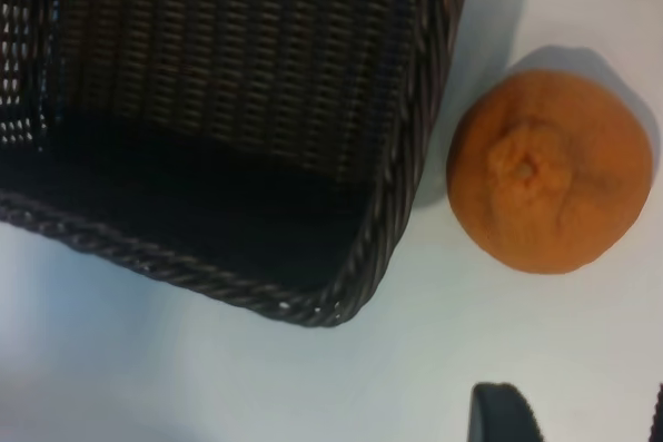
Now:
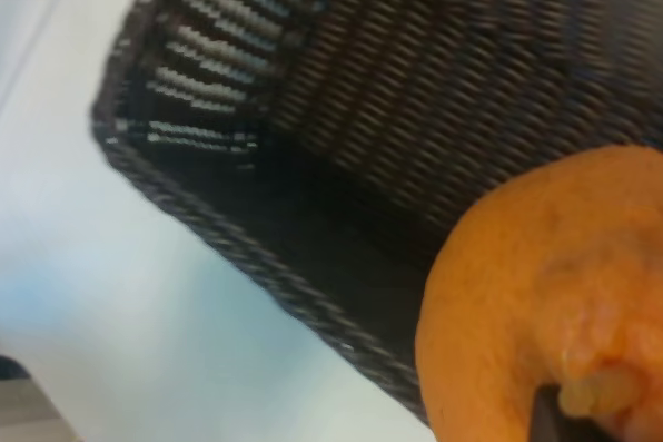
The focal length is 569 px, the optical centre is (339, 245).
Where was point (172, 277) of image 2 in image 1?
[52, 287]
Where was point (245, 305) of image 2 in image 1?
[122, 287]
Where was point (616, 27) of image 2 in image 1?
out of view
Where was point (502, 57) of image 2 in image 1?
out of view
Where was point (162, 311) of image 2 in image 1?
[54, 320]
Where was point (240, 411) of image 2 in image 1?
[151, 381]
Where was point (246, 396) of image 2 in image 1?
[151, 367]
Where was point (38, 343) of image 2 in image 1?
out of view
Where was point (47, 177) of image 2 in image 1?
out of view
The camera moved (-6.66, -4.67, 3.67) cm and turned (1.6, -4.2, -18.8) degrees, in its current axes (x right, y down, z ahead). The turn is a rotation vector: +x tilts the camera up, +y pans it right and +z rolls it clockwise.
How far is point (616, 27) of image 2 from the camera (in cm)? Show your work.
In image 1: out of view, so can't triangulate
Depth by eye ~ 27.9 cm
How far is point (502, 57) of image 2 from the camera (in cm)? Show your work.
In image 1: out of view, so can't triangulate
Depth by eye ~ 32.6 cm
